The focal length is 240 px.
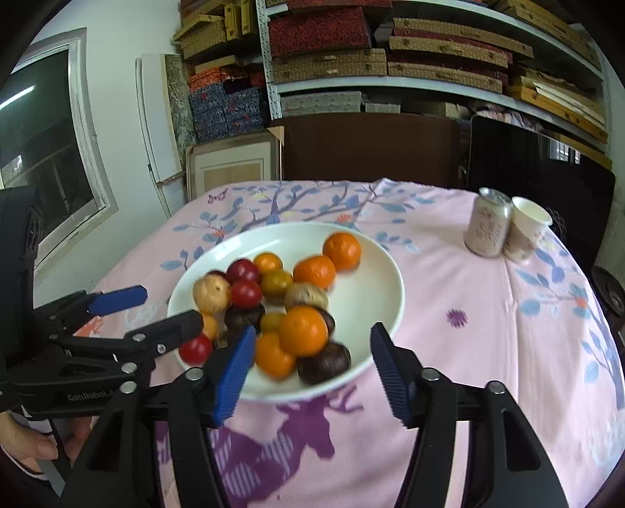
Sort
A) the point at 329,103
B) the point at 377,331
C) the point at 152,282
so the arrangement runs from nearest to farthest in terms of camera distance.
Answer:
the point at 377,331, the point at 152,282, the point at 329,103

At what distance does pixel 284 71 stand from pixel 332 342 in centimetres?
118.9

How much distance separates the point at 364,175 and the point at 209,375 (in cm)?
108.9

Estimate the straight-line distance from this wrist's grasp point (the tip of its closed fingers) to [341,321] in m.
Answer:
0.111

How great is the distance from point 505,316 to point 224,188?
67.2 centimetres

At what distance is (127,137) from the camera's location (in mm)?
843

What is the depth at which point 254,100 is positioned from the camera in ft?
3.435

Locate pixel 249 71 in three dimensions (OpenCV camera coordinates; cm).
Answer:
(-44.3, -132.6, 119.7)

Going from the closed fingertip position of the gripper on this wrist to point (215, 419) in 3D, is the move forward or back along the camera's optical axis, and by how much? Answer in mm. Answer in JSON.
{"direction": "back", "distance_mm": 69}

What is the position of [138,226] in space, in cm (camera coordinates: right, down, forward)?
(-98.0, -22.4, 107.2)

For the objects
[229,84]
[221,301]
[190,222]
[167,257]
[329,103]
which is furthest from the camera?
[229,84]

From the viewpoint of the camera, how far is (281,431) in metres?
0.159

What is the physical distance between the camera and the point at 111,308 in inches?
5.74

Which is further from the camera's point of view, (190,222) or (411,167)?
(411,167)

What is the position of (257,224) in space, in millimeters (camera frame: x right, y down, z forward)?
(-101, -75, 420)

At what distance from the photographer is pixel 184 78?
3.262 ft

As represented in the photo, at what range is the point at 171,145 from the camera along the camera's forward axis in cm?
113.8

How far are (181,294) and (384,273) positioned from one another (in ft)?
0.772

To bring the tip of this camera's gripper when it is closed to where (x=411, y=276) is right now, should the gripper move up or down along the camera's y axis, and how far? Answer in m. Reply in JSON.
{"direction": "up", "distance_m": 0.024}

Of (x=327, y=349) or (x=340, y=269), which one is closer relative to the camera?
(x=327, y=349)

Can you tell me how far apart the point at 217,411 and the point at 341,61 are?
3.841ft

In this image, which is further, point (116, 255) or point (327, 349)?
point (116, 255)

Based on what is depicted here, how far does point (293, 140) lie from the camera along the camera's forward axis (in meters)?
1.045

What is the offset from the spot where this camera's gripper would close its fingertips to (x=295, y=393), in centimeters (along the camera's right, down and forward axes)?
(-1.4, 5.2, 2.2)

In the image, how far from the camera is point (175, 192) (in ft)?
4.177

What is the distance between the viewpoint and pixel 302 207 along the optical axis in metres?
0.459

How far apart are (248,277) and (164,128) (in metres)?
1.404
